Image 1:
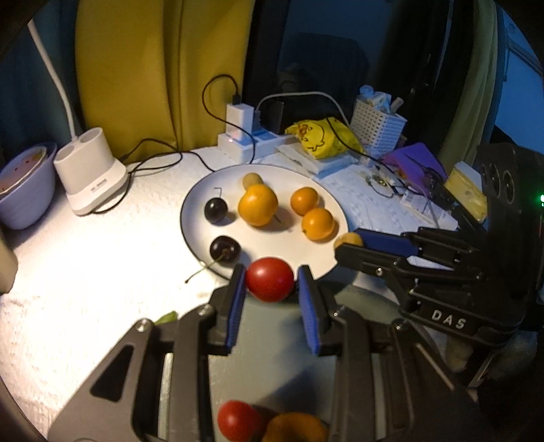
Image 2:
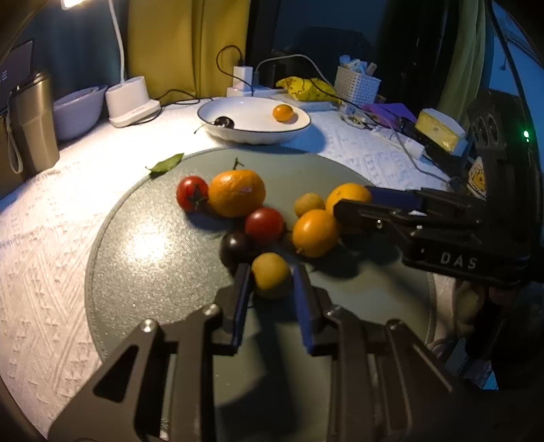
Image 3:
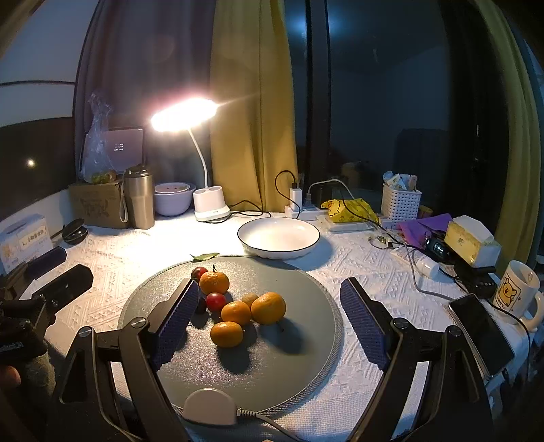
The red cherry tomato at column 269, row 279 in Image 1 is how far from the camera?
Approx. 0.105 m
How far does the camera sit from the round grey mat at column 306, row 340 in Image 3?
Approx. 0.223 m
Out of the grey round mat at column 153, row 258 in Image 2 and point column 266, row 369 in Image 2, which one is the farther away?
The grey round mat at column 153, row 258 in Image 2
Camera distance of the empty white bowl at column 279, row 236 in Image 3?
Approx. 0.489 m
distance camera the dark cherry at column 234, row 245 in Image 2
Approx. 0.128 m
